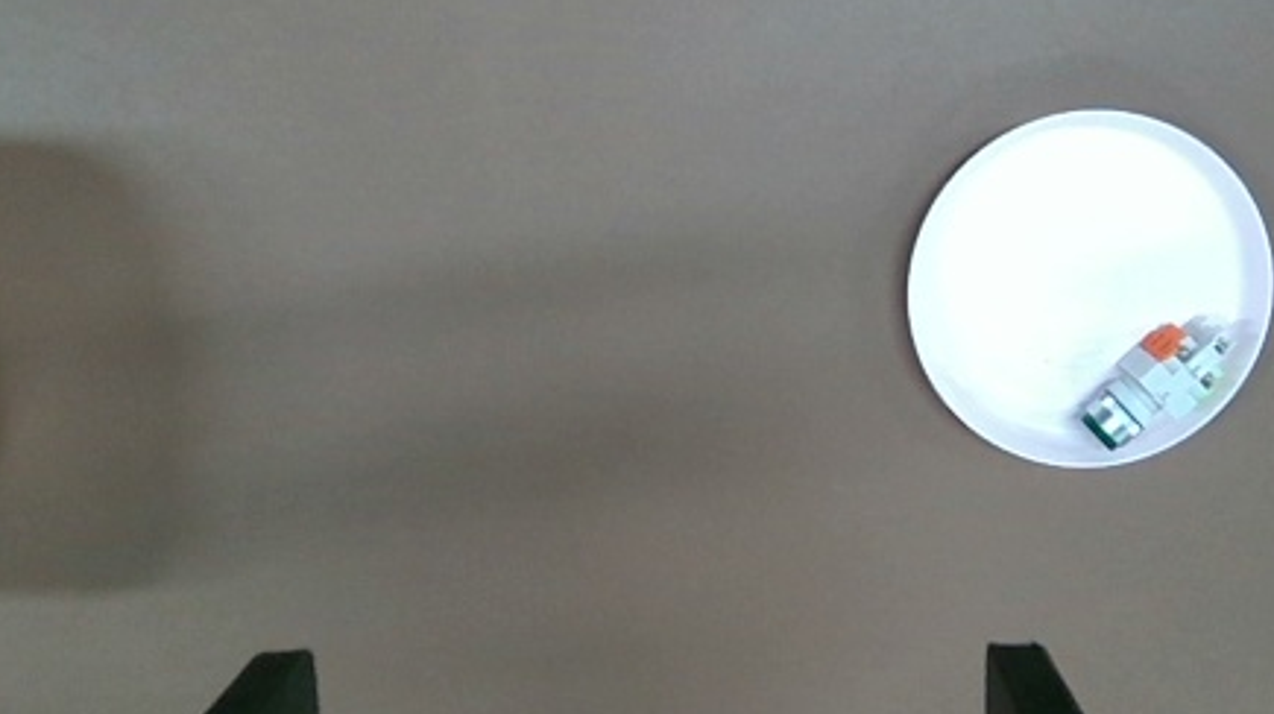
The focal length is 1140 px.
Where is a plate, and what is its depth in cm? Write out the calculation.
Pixel: (1093, 229)
Endpoints: (909, 289), (1272, 289)
Apparent span = 1272 − 909 = 363 px
Real span ≈ 18.6 cm
Distance from the camera = focal length × real span ÷ apparent span = 1140 × 18.6 ÷ 363 = 58.4 cm
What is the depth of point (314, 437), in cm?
62.0
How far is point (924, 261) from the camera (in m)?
0.58
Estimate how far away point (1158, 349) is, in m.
0.58
